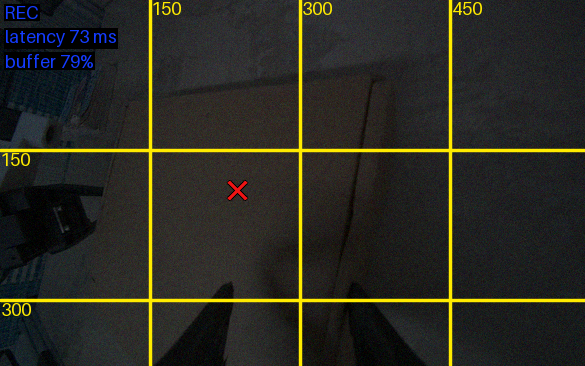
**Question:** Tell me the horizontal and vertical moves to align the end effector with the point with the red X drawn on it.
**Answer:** Left 3.1 cm, up 2.5 cm

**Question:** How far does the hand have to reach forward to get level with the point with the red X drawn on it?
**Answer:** 5.1 cm

